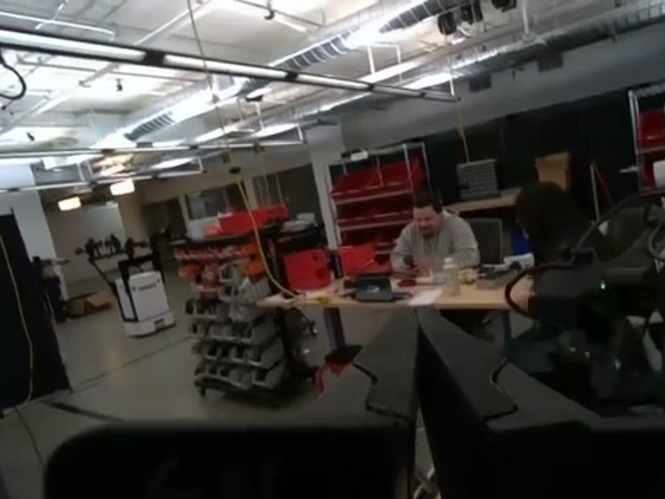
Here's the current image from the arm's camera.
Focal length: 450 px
- Is pixel 493,404 farther from the camera than pixel 597,137, or is it the other way around?
(A) pixel 597,137
(B) pixel 493,404
- A
- how far pixel 493,404 from pixel 597,137
(A) 5365 cm
(B) 2476 cm
(C) 1143 cm
(D) 527 cm
- D
- whats closer to the camera pixel 241,362 or pixel 421,154
(A) pixel 421,154
(B) pixel 241,362
- B
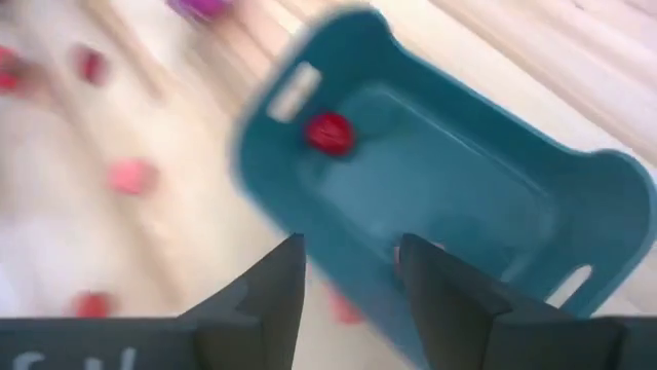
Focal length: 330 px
- Is pixel 176,307 farther from the camera than pixel 472,259, or is it the other way around?
(A) pixel 176,307
(B) pixel 472,259
- A
- how far pixel 176,307 from pixel 625,305
(A) 26 cm
(B) 13 cm
- A
- whats closer to the camera pixel 192,196 or pixel 397,146
(A) pixel 192,196
(B) pixel 397,146
- B
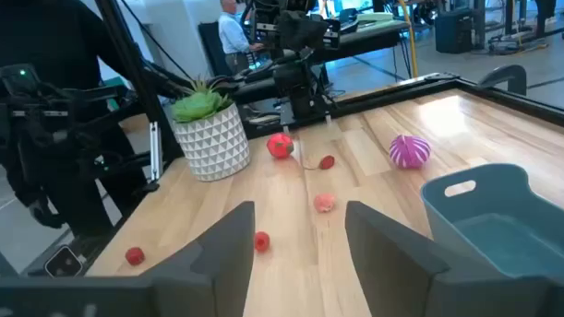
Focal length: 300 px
- Is pixel 555,175 farther from the camera than pixel 513,98, or is it the other way around?
(A) pixel 555,175
(B) pixel 513,98
- B
- how far pixel 555,175 from pixel 428,264
(A) 42 cm
(B) 21 cm
- A
- whats closer to the camera pixel 434,132 or pixel 336,238
(A) pixel 336,238
(B) pixel 434,132
- A
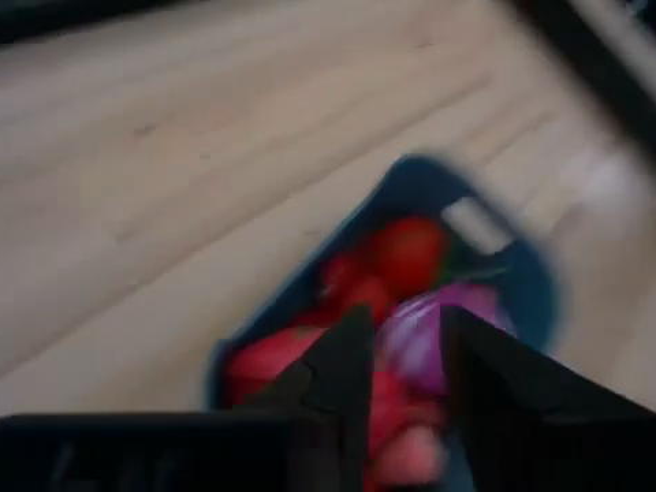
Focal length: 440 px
- Is pixel 48,187 farther from the camera than pixel 317,377, or is it the other way around?
(A) pixel 48,187
(B) pixel 317,377
- A
- how far pixel 496,287 from pixel 207,67
(A) 39 cm
(B) 20 cm
- B
- whats closer to the camera pixel 6,276 or pixel 556,140
(A) pixel 556,140
(B) pixel 6,276
- B
